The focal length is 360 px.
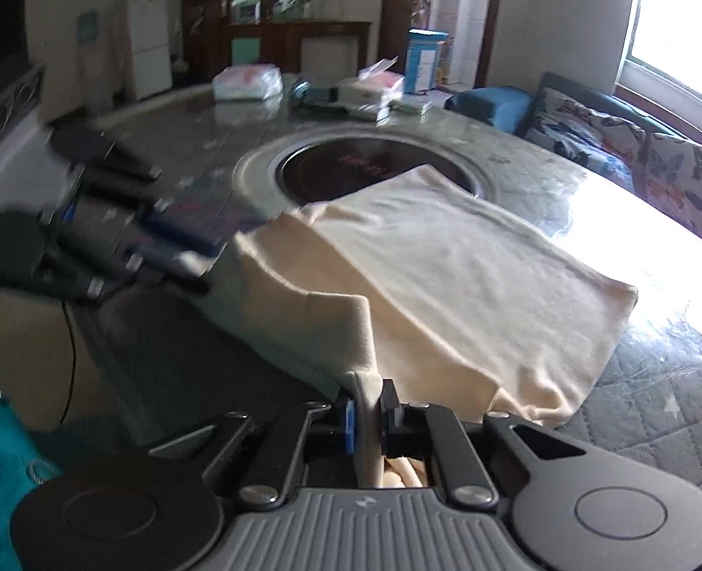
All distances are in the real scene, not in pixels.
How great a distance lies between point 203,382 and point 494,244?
0.265m

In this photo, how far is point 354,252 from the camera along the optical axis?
292 mm

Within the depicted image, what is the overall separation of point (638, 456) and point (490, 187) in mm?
343

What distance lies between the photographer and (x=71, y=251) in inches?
6.26

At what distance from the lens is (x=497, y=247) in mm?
312

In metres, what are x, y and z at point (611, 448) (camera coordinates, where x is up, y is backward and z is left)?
(-0.106, -0.177, -0.171)

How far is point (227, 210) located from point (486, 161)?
1.179 ft

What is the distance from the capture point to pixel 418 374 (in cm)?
20.1

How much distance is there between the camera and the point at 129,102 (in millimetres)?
3424

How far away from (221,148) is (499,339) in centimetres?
43.3

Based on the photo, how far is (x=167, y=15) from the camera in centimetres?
302.2

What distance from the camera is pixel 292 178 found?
403 mm

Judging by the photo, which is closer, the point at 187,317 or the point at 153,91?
the point at 187,317

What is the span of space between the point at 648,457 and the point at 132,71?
4.708 m

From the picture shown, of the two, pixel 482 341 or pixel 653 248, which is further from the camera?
pixel 653 248

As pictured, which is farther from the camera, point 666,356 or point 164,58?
point 164,58

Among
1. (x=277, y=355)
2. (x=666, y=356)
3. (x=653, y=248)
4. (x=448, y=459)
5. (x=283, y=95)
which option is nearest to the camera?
(x=448, y=459)

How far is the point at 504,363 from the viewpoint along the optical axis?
8.60 inches

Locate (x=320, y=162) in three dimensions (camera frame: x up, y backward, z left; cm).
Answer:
(15.2, -43.5, 3.8)

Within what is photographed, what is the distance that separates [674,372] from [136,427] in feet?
1.365

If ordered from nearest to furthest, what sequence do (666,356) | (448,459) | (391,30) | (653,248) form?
(448,459), (666,356), (653,248), (391,30)

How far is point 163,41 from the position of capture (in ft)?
10.351

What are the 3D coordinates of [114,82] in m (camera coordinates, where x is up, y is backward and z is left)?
(2.486, -3.223, 2.875)
